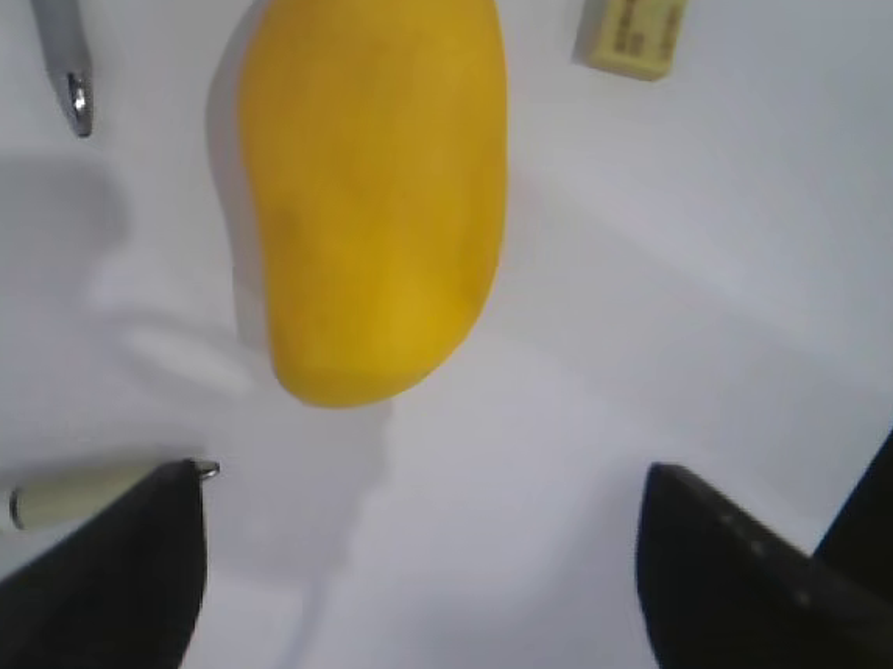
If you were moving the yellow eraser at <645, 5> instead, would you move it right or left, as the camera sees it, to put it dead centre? left
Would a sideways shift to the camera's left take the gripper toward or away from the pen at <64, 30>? toward
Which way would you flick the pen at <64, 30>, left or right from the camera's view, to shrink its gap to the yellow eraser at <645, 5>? right
